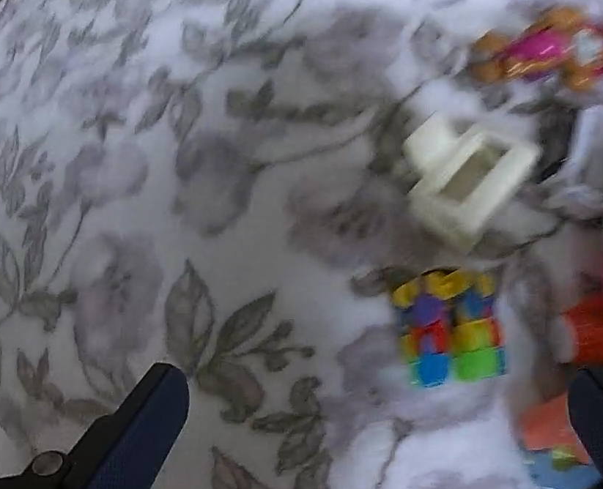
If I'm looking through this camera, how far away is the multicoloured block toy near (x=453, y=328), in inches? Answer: 5.9 in
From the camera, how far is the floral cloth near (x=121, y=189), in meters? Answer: 0.245 m
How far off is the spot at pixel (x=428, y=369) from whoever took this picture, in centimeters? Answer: 14.8 cm
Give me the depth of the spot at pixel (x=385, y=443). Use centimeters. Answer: 16.8 cm
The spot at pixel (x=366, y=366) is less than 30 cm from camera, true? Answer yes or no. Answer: Yes
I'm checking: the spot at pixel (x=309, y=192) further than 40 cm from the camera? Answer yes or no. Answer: No
